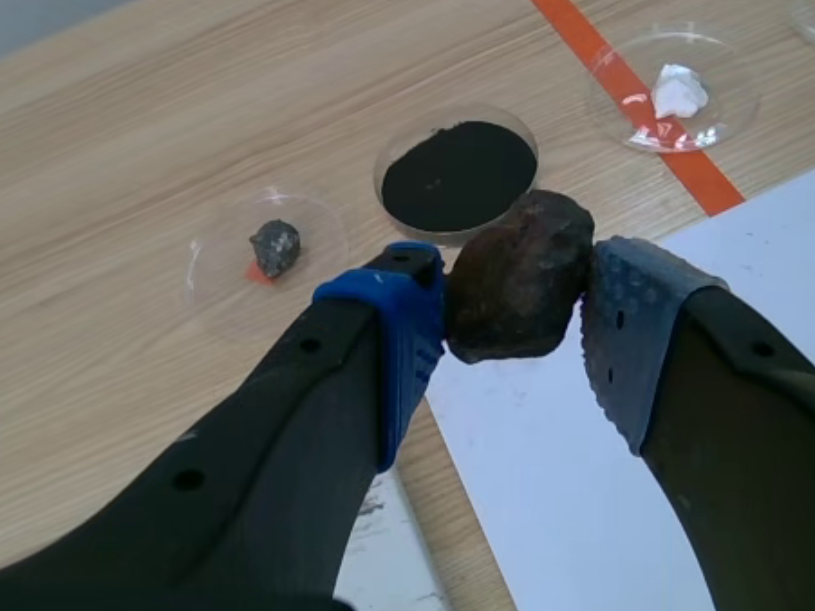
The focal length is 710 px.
[request] The mineral at (519, 273) stays put; if you carried the grey stone at (275, 246) there, would you move it right or left across the image?
[reply] Right
[request] Is the grey stone at (275, 246) too broad to fit between fingers with a 4.7cm opening?
[reply] No
[request] Is the grey stone at (275, 246) farther from the camera than the mineral at (519, 273)? Answer farther if so, closer if not.
[reply] Farther
